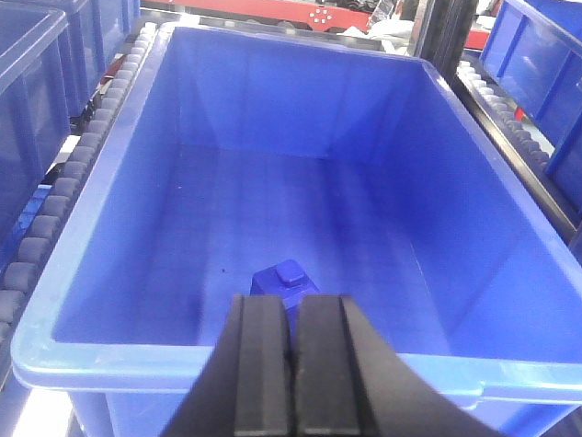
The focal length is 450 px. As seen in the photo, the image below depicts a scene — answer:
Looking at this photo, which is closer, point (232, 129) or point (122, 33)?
point (232, 129)

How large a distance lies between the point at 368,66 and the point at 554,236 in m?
0.351

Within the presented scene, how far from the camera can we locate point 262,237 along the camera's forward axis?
544 millimetres

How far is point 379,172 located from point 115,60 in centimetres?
56.5

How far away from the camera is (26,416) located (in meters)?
0.340

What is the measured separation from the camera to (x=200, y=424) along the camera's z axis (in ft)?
0.236

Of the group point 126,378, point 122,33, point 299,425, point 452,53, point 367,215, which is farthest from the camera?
point 122,33

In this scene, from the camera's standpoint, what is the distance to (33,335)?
225mm

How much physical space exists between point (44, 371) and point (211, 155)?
46.9cm

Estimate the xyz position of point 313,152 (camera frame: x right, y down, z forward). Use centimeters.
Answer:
(3.5, -10.1, 68.7)

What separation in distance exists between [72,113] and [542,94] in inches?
28.76

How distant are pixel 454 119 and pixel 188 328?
14.10 inches

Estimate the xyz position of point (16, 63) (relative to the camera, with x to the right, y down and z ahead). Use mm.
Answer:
(-269, -152, 443)

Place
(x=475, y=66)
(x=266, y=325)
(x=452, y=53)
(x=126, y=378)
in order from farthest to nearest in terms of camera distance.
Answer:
(x=475, y=66)
(x=452, y=53)
(x=126, y=378)
(x=266, y=325)

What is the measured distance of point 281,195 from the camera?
2.011ft

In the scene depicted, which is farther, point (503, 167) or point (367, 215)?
point (367, 215)

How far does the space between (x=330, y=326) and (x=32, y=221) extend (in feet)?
1.636

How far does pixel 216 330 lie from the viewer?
430mm

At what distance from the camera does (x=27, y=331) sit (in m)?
0.226

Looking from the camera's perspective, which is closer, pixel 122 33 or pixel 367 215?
pixel 367 215

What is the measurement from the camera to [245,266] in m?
0.502

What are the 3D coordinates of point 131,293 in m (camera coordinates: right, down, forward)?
(-0.141, 0.066, 0.408)

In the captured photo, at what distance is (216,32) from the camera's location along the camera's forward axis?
569mm
